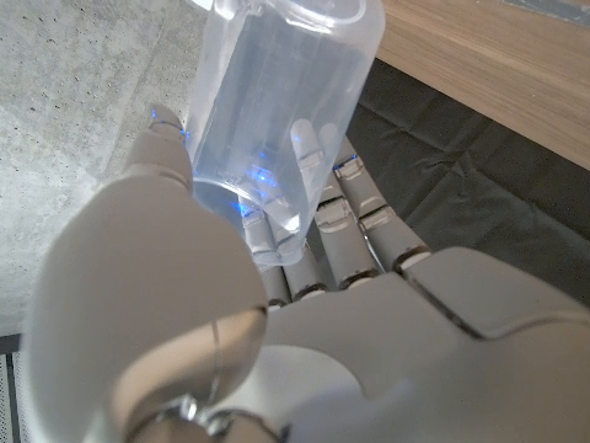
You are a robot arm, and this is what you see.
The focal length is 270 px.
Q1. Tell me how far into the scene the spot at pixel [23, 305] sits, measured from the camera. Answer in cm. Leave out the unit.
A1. 103.4

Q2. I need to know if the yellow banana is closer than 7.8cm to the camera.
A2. Not visible

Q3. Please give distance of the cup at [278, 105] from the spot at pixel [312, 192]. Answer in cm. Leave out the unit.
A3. 3.4

